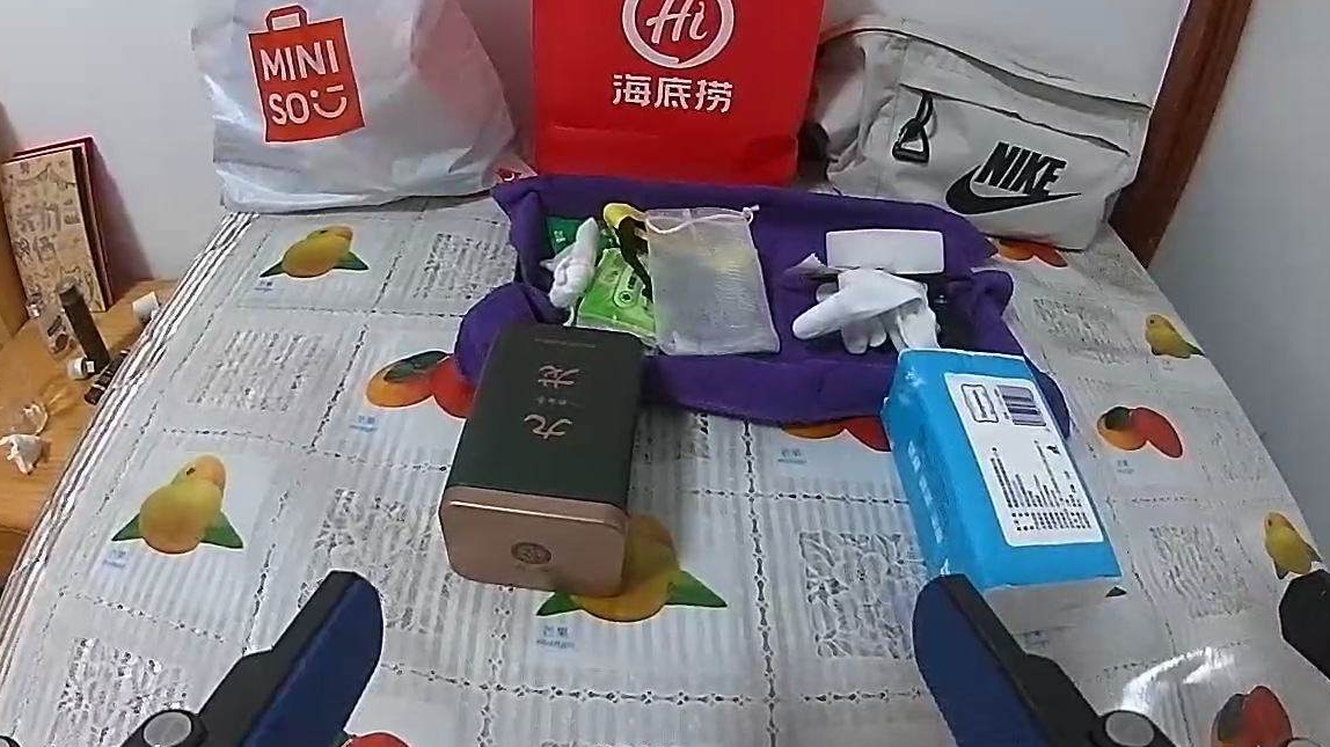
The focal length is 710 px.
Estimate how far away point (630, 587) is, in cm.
33.2
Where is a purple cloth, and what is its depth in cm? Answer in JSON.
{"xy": [742, 382], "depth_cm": 39.1}
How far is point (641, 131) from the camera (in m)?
0.567
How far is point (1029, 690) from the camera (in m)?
0.076
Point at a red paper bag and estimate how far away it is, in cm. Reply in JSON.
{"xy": [678, 29], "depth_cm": 50.3}
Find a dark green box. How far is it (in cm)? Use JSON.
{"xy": [545, 463], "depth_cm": 30.4}
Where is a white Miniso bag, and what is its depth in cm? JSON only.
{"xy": [336, 12], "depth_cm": 40.2}
